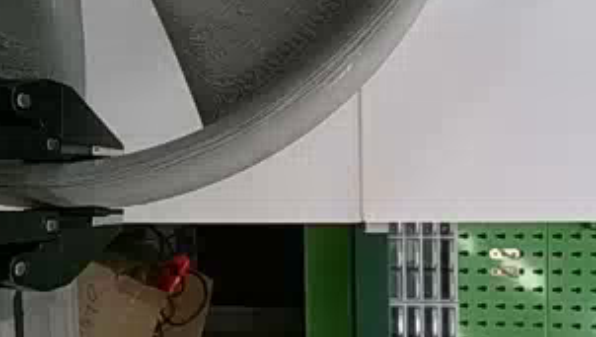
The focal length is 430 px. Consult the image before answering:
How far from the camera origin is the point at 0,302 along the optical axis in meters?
0.752

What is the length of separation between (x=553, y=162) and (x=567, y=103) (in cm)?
5.0

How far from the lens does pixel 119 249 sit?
83.1cm

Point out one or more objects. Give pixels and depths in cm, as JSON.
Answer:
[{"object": "spoke", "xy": [267, 24], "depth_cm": 14.3}]

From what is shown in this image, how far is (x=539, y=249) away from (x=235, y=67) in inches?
49.66

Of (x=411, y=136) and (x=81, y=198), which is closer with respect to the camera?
(x=81, y=198)

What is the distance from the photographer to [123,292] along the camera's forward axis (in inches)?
29.04

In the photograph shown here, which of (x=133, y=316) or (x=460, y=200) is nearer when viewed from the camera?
(x=460, y=200)

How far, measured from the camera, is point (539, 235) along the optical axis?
1.168 meters

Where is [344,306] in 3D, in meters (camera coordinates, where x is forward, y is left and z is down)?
(0.495, -0.054, 0.163)

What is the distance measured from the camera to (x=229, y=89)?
0.142 m

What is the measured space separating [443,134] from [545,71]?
0.097 metres

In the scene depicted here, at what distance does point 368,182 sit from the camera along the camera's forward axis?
0.371 m

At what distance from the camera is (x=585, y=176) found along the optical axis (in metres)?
0.348

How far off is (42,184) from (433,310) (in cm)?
107.2

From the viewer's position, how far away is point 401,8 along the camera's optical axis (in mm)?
122

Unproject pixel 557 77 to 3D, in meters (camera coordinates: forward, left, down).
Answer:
(0.353, -0.214, -0.075)

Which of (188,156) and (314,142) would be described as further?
(314,142)
